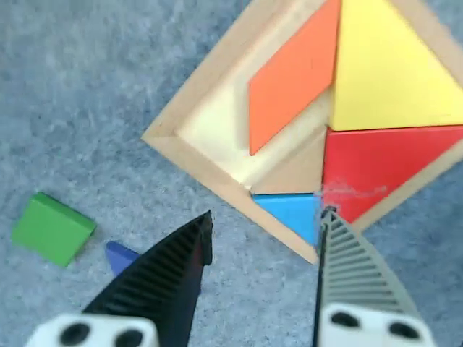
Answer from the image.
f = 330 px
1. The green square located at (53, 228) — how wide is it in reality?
3.5 centimetres
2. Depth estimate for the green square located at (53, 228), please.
17.7 centimetres
